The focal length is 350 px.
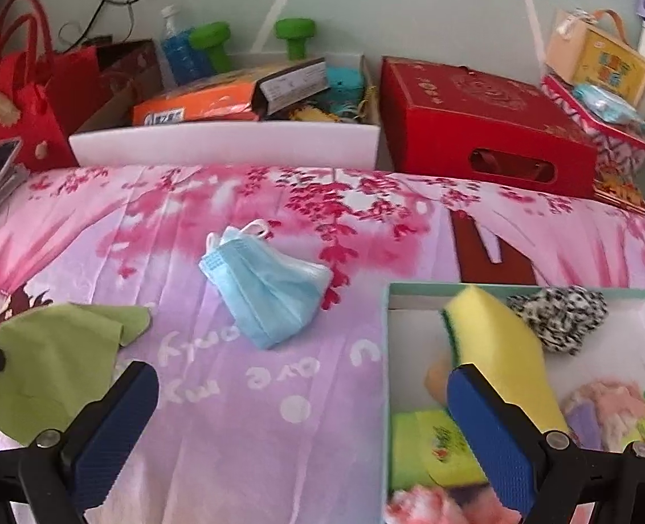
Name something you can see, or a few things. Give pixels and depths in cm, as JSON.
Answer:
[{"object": "orange box", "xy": [203, 103], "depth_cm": 36.6}, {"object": "red gift box", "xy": [488, 123], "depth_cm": 39.4}, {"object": "bed stand red bags", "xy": [20, 111], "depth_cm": 34.2}, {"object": "black-and-white scrunchie", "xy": [562, 316], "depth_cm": 19.3}, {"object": "blue face mask", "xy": [268, 288], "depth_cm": 21.9}, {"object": "yellow sponge", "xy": [499, 345], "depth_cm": 16.0}]

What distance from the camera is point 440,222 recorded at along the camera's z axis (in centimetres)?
31.4

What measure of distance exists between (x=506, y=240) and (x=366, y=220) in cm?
13.8

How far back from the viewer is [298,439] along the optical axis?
188 mm

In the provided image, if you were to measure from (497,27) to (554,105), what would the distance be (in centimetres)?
17.9

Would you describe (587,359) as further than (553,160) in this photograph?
No

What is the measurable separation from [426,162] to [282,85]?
20.1cm

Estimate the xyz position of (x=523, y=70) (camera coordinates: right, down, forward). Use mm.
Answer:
(411, -381, 542)

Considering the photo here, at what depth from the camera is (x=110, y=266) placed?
0.868 feet

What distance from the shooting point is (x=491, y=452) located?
0.074m

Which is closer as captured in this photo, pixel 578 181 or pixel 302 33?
pixel 578 181

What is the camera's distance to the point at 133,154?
37.9 cm

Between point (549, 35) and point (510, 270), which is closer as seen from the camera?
point (510, 270)

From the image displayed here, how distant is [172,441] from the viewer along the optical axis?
18.0 cm

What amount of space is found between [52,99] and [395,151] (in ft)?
1.558

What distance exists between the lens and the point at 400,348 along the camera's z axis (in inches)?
9.07

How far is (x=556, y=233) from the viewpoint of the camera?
31.0 cm

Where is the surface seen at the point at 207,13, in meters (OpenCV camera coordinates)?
(-0.201, -0.454, 0.497)
